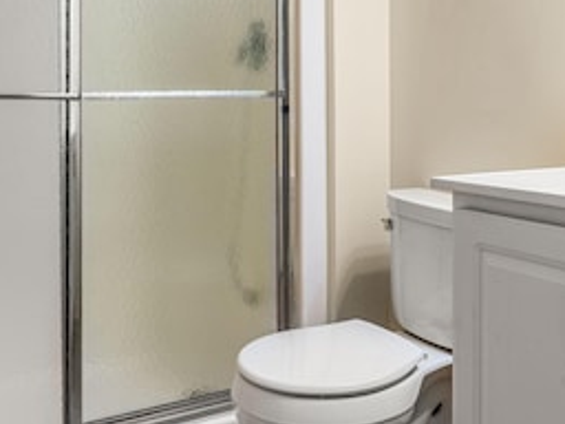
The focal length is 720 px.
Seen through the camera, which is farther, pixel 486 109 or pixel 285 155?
pixel 285 155

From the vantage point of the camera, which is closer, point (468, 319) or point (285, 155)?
point (468, 319)

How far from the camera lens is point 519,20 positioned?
168cm

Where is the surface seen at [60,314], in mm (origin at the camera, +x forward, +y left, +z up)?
(1922, 566, -254)

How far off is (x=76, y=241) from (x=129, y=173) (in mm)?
226

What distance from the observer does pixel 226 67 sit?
81.9 inches

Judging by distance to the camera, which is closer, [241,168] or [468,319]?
[468,319]

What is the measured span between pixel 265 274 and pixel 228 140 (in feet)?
1.39

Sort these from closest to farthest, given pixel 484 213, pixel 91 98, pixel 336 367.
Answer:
1. pixel 484 213
2. pixel 336 367
3. pixel 91 98

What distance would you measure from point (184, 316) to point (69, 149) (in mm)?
596

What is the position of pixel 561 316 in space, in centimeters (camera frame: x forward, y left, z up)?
(102, -39, -14)

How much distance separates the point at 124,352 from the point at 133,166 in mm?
503

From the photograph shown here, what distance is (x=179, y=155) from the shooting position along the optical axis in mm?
2050

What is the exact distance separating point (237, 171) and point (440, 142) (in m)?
0.60

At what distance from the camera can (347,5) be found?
2.10 metres

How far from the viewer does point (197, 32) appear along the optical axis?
79.5 inches

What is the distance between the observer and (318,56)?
2116 millimetres

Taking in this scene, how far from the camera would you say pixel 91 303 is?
77.6 inches

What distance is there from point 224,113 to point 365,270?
652 millimetres

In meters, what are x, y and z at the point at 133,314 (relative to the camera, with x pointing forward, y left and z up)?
(2.04, 0.41, -0.27)

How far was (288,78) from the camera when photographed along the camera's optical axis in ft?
7.02

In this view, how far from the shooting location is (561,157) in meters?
1.63

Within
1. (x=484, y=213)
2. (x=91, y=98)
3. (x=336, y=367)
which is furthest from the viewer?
(x=91, y=98)
